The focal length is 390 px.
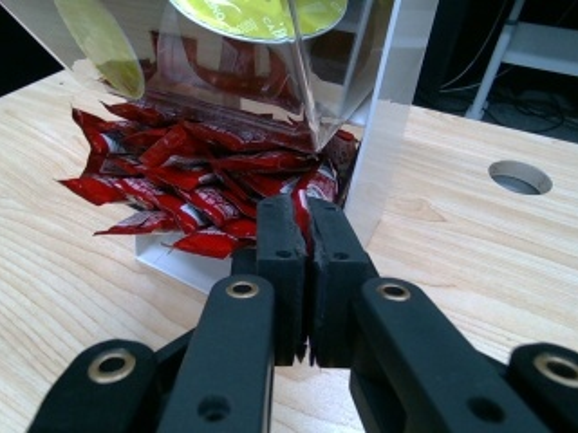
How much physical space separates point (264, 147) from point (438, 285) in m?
0.17

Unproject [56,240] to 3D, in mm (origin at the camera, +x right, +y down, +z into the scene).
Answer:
(-174, 18, 282)

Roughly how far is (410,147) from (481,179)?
0.229 feet

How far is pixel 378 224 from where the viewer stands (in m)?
0.30

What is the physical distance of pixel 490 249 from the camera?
289mm

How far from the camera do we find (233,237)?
16.4 centimetres

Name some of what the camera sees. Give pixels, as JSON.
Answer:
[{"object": "clear dispenser", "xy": [351, 82]}]

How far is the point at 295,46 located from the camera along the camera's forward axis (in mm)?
102

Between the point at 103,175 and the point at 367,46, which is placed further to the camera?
the point at 103,175

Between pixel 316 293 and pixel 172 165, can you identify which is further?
pixel 172 165

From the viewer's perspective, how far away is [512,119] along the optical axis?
1699mm

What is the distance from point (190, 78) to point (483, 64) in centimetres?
188.9

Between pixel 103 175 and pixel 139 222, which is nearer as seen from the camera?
pixel 139 222

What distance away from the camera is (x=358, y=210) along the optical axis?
0.20m

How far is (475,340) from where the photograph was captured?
235mm

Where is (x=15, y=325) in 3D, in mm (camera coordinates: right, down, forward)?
(-169, 67, 230)

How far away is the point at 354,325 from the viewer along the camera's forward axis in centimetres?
7.9

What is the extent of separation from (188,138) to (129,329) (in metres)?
0.14
